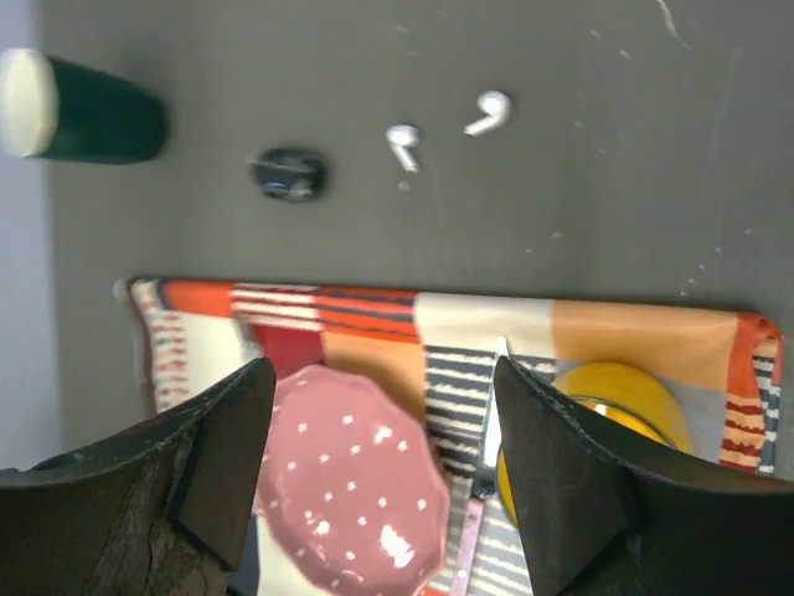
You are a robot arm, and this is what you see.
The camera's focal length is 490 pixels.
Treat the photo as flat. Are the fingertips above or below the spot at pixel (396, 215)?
In the photo, the fingertips are below the spot at pixel (396, 215).
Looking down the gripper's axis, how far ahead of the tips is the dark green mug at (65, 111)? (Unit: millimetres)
Still 278 millimetres.
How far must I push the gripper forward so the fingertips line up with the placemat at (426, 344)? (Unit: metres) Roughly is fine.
Roughly 0.12 metres.
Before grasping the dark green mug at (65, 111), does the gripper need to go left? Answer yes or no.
Yes.
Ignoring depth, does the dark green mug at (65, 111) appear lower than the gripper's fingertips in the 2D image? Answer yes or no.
No.
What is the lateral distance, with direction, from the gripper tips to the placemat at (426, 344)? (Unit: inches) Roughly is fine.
1 inch right to line up with the placemat at (426, 344).
